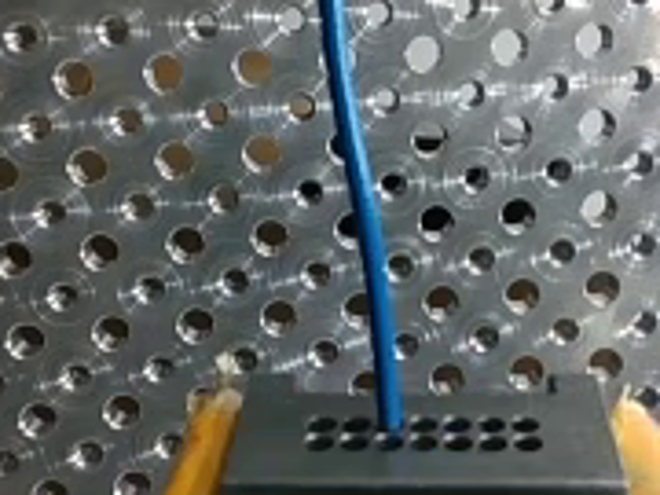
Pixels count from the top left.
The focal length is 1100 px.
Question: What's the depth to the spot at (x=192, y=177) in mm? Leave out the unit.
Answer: 262

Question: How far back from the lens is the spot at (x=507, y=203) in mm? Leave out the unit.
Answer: 264

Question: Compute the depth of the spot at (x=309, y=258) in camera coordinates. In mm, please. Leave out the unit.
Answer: 266

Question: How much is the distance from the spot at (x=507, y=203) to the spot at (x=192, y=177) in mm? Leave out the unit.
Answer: 75

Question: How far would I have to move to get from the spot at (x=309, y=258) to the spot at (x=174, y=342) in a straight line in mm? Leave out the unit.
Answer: 39

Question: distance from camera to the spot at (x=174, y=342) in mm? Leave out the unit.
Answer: 270

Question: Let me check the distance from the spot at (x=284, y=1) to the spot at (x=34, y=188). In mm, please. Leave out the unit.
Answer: 72

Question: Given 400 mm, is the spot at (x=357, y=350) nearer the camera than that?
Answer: Yes

